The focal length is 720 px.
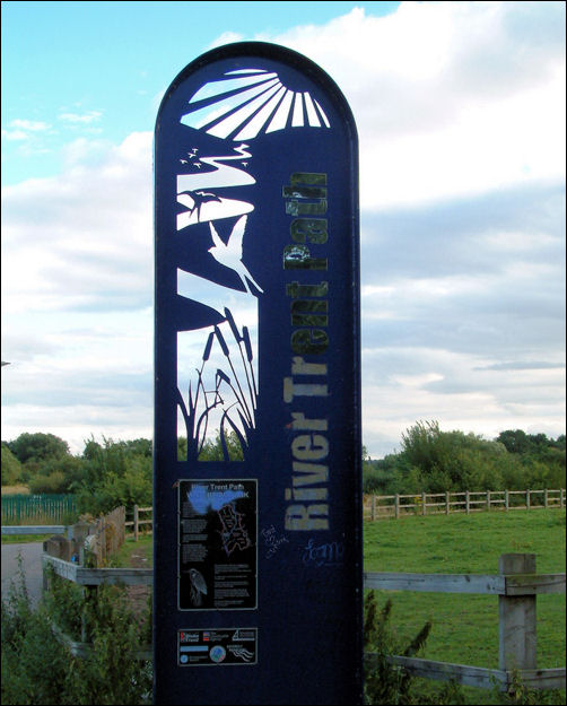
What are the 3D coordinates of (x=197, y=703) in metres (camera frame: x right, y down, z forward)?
(-0.56, 2.27, 4.70)

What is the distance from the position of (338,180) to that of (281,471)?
204 centimetres

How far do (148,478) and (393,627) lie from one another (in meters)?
3.96

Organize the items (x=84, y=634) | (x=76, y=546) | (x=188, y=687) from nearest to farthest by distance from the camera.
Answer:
(x=188, y=687) < (x=84, y=634) < (x=76, y=546)

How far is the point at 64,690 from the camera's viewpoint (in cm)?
529

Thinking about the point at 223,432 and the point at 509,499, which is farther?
the point at 509,499

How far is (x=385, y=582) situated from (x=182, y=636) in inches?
59.1

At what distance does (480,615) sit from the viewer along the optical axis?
19.8 ft

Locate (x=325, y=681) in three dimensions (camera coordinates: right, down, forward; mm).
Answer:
(280, 2176, 4785)

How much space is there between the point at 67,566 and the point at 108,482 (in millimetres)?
2677

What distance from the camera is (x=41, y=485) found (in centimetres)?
591

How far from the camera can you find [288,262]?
4.91 metres

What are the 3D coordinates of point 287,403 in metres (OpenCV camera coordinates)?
(0.03, 0.34, 4.84)

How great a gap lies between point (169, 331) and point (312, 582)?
1.91 meters

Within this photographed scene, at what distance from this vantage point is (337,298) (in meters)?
4.95

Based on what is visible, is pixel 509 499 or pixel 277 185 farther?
pixel 509 499

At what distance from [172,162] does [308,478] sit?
2320 mm

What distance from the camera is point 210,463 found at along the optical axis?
4.75 m

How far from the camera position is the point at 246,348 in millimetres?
4848

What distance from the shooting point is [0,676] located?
5.34 metres

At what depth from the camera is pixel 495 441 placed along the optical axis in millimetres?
7125

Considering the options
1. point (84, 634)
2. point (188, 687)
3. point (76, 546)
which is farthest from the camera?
point (76, 546)
